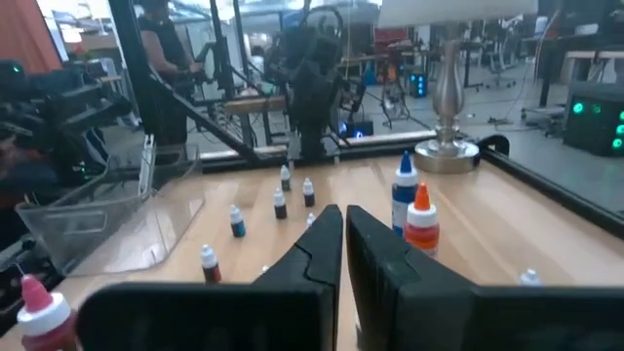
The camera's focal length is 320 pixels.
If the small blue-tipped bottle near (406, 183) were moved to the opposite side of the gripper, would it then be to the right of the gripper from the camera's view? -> No
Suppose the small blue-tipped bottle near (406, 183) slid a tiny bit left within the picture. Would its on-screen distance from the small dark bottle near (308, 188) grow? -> No
